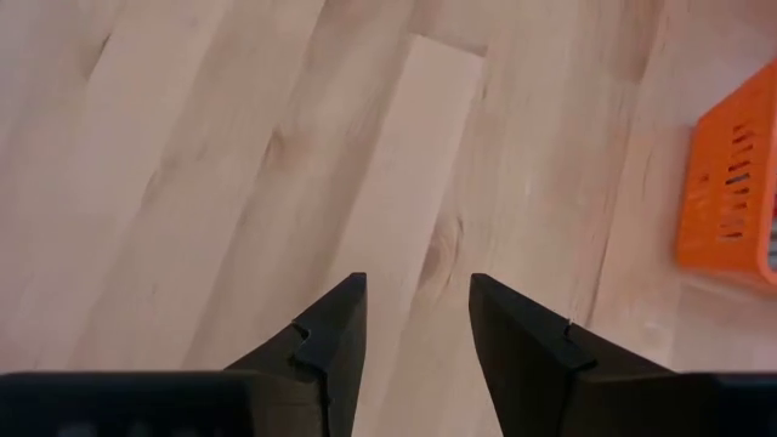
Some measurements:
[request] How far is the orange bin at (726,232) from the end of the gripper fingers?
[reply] Approx. 15.9 cm.
